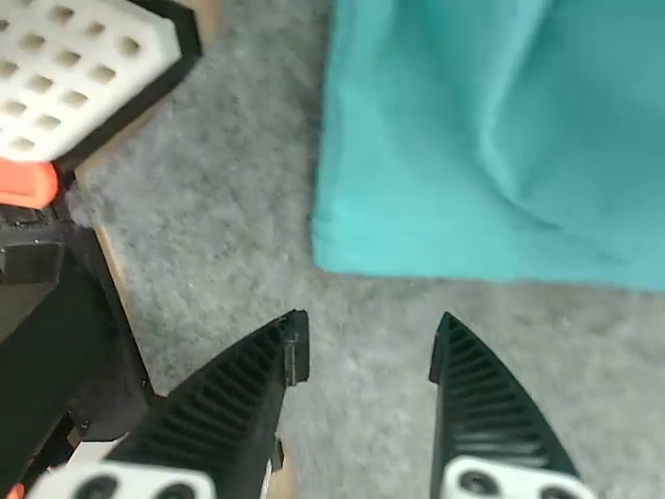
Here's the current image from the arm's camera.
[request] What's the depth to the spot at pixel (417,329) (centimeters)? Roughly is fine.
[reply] 18 centimeters
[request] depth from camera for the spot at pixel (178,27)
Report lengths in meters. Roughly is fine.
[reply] 0.13 meters
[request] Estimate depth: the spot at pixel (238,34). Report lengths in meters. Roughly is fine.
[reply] 0.13 meters
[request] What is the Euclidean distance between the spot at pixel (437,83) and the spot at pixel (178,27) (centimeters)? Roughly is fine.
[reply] 7 centimeters
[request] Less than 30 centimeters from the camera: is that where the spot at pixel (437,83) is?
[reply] yes
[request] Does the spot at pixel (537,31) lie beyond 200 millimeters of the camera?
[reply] no
